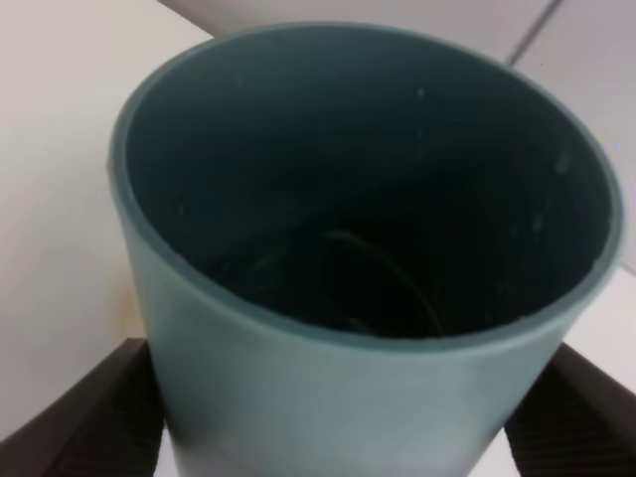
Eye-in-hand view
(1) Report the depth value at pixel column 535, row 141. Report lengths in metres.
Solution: 0.105
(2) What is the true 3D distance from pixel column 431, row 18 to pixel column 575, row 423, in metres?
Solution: 0.302
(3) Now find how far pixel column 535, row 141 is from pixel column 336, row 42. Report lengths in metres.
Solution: 0.040
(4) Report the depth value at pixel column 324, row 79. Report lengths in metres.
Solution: 0.117
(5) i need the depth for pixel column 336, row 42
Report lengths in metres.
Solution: 0.111
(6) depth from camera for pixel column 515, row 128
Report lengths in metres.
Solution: 0.108
